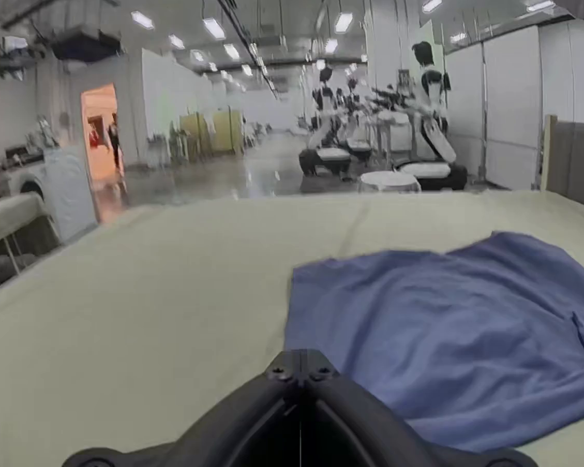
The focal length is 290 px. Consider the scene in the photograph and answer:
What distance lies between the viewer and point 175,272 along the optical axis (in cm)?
60.9

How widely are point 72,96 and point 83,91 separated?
350mm

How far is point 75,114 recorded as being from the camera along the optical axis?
590.7cm

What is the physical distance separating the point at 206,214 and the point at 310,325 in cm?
72.1

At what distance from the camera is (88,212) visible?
2.430 metres

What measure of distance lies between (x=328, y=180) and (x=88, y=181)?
2.855m

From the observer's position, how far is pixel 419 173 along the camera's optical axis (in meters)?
2.472

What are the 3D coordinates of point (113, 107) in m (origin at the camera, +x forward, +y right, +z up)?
(5.999, -4.450, 3.072)

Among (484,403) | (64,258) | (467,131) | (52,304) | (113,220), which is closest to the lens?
(484,403)

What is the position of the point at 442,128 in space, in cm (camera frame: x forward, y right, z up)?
(248.4, 145.5, 101.1)

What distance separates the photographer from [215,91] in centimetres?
744.4

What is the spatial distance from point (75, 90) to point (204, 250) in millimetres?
8292

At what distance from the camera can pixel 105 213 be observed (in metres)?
3.098

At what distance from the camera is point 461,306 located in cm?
40.4

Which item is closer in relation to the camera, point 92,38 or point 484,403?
point 484,403

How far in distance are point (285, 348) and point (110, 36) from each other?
796.2 cm

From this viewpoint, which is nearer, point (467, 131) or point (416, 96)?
point (416, 96)

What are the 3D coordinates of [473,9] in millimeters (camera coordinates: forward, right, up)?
(6481, 5916, 7322)

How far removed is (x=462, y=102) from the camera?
3.309m

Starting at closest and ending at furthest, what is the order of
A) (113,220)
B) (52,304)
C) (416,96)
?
(52,304) < (113,220) < (416,96)

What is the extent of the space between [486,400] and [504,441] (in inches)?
2.29

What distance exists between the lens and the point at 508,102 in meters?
2.396
